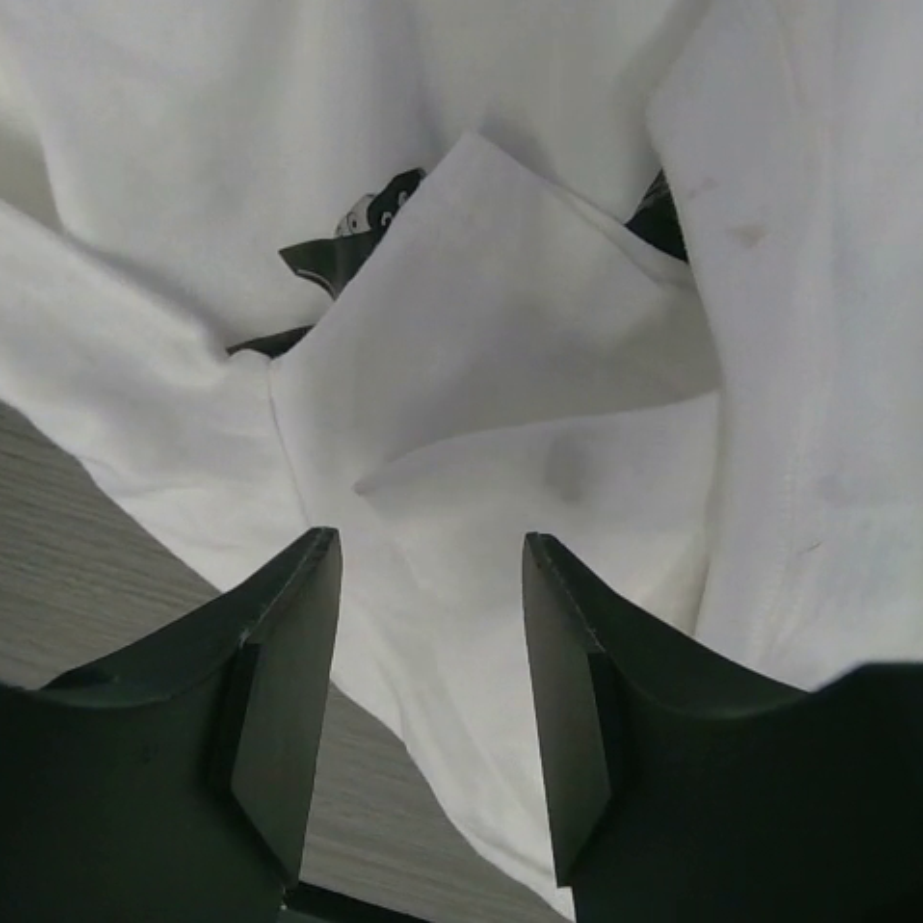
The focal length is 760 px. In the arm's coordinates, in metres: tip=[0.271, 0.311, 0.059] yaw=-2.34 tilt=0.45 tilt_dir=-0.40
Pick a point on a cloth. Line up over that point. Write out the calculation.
Cloth: pixel (804, 469)
Spot straight below the gripper: (448, 487)
Error right in the picture ≈ 0.076 m
Error up in the picture ≈ 0.011 m
Picture right, in the arm's axes = (cos(yaw), sin(yaw)) = (cos(-2.34), sin(-2.34)) = (-0.696, -0.718)
Picture up, in the arm's axes = (-sin(yaw), cos(yaw)) = (0.718, -0.696)
Move = error right × picture right + error up × picture up = 0.076 × (-0.696, -0.718) + 0.011 × (0.718, -0.696) = (-0.045, -0.062) m
Target = tip + move = (0.271, 0.311) + (-0.045, -0.062) = (0.226, 0.249) m
Length of the move = √((-0.045)² + (-0.062)²) = 0.077 m
Already lined up (within 0.02 m)? 0.077 ≥ 0.02, so no
